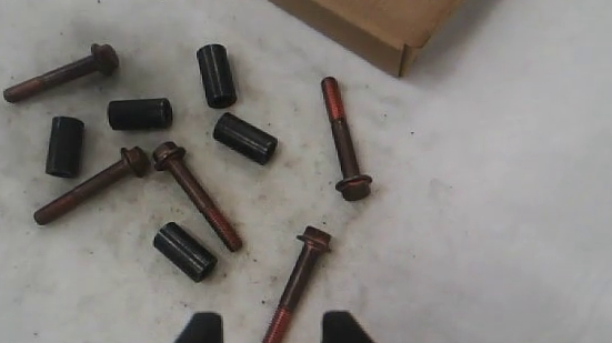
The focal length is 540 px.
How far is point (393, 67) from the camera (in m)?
0.305
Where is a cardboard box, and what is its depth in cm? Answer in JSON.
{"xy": [381, 7], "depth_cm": 32.7}
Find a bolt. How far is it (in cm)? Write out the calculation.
Position in the image: (169, 154)
Opposite edges: (159, 147), (235, 230)
Apparent size = √((235 - 159)² + (230 - 147)²) = 113 px
Physical size ≈ 6.5 cm
Depth = focal length · physical size / apparent size = 540 · 6.5 / 113 = 31.1 cm
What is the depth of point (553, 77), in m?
0.309
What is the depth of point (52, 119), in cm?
32.3
